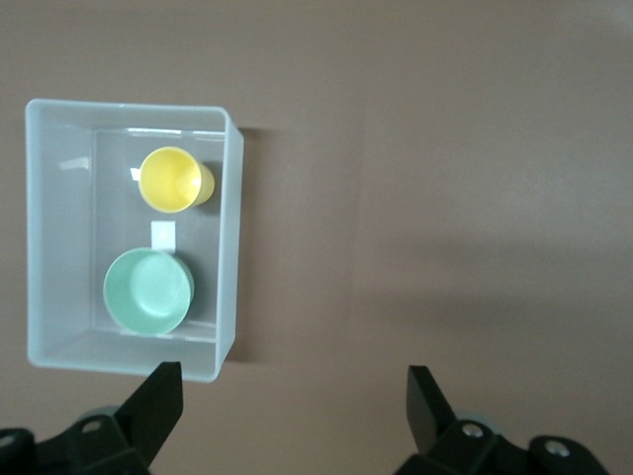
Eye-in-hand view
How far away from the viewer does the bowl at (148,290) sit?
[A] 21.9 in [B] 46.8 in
[A]
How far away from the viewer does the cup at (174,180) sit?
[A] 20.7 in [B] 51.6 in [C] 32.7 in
[A]
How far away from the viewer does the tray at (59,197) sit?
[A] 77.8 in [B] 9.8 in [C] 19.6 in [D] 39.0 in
[C]
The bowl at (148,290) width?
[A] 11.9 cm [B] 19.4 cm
[A]
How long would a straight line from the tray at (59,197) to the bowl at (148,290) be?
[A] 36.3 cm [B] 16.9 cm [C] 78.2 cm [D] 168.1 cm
[B]
